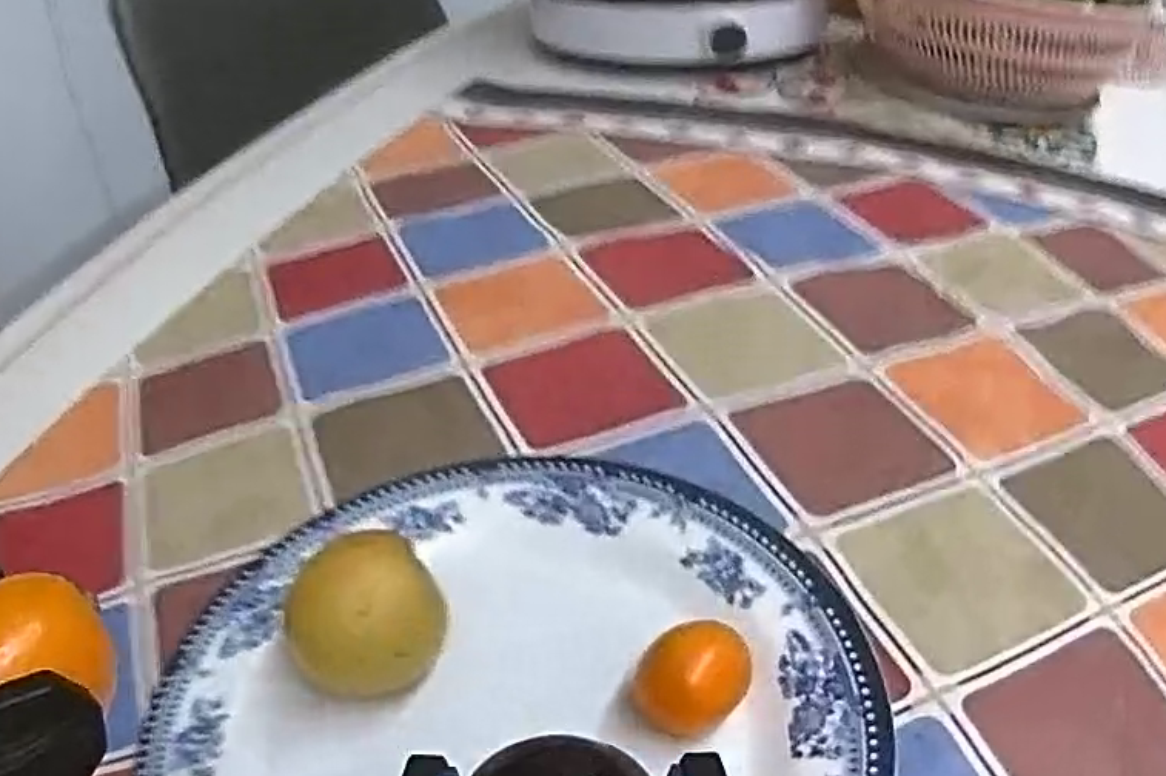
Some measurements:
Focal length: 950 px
Operator: width of the yellow-green fruit located at (362, 618) in cm? A rough figure will do.
Robot: Probably around 5 centimeters.
Operator: Which is at less depth: the blue-and-white plate located at (559, 568) or the yellow-green fruit located at (362, 618)?
Robot: The yellow-green fruit is nearer.
Operator: how far the yellow-green fruit located at (362, 618) from the blue-and-white plate located at (559, 568)
I need it in cm. A rough figure will do.
Robot: Roughly 8 centimeters in a straight line.
